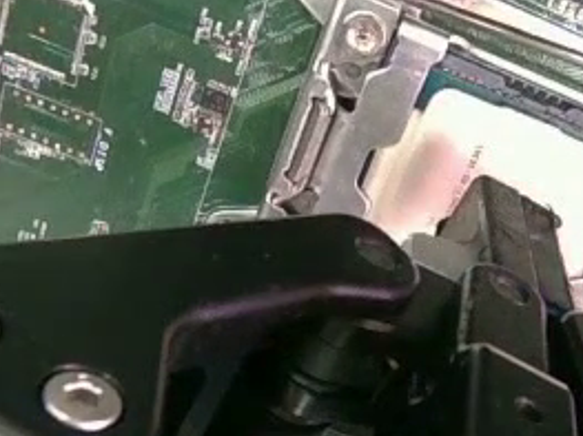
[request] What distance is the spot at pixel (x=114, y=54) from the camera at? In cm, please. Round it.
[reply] roughly 18 cm
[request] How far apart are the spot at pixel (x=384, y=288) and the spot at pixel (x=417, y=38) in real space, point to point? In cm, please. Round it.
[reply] roughly 7 cm
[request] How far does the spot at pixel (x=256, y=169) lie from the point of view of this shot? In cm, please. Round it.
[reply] roughly 19 cm
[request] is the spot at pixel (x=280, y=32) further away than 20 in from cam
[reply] no
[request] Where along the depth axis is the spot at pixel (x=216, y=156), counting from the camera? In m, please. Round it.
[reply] roughly 0.19 m
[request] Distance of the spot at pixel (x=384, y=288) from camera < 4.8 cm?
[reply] no
